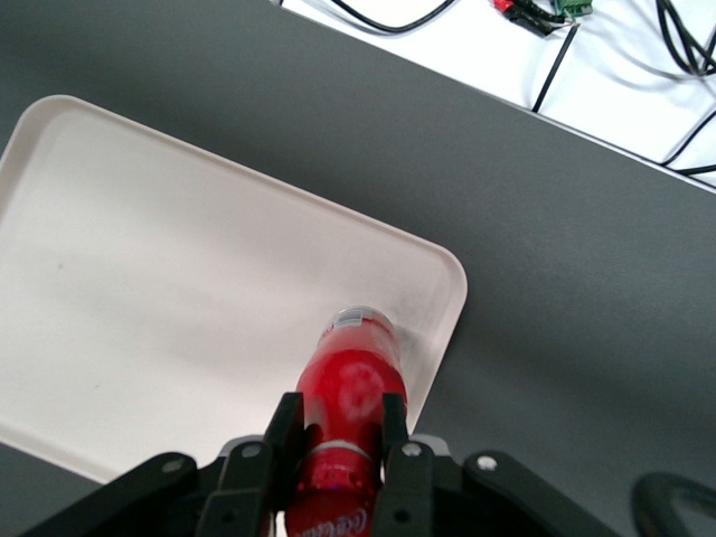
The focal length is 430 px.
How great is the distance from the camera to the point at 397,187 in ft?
1.146

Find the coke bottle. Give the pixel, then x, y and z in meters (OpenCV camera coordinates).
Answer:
(349, 391), at (-0.005, 0.042, 0.149)

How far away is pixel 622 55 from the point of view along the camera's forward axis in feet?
1.188

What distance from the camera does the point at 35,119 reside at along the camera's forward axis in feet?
1.126

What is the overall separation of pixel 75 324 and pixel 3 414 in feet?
0.287

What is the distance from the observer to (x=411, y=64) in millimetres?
353

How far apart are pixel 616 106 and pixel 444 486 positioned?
37.6 cm

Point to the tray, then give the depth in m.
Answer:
(168,290), 0.342 m

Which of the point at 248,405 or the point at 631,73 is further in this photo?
the point at 631,73

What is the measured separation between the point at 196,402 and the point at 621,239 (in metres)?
0.367

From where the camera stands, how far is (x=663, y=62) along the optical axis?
362 mm

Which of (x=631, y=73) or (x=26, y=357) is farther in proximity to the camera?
(x=631, y=73)

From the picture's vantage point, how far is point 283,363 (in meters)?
0.341

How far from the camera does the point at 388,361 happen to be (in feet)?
0.581

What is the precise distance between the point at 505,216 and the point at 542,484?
0.925 feet

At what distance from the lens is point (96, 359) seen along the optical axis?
0.338 metres

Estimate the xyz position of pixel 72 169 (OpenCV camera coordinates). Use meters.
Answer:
(-0.235, -0.081, 0.345)

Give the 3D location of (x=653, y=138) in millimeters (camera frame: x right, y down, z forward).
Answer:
(245, -110, 360)
